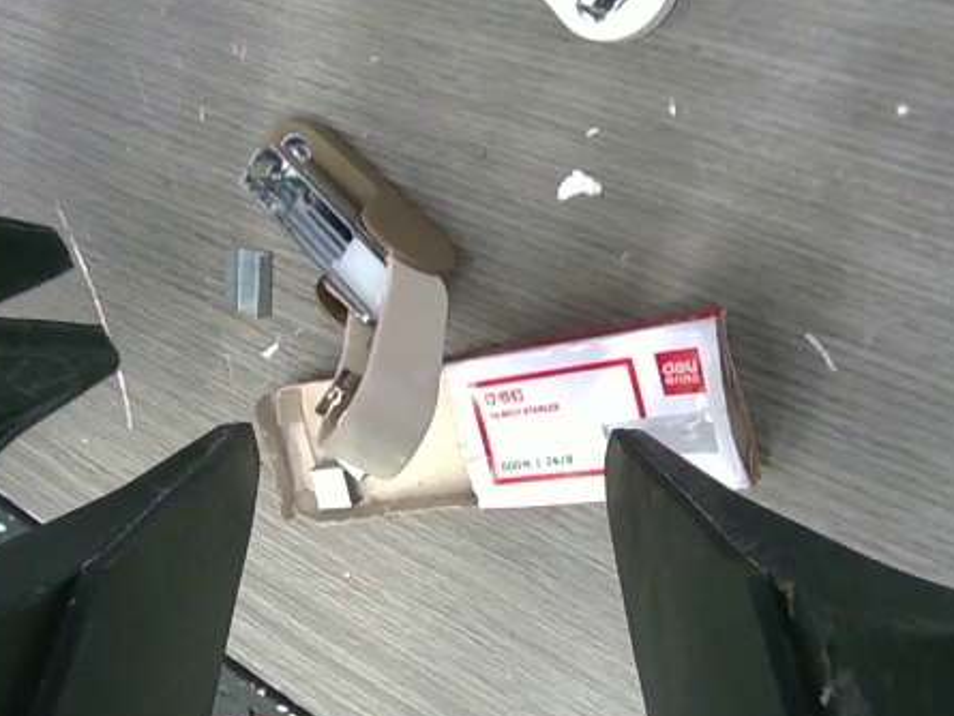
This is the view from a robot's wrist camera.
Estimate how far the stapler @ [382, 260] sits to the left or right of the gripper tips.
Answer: 1.2 cm left
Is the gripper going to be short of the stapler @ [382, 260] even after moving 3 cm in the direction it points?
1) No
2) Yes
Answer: 2) Yes
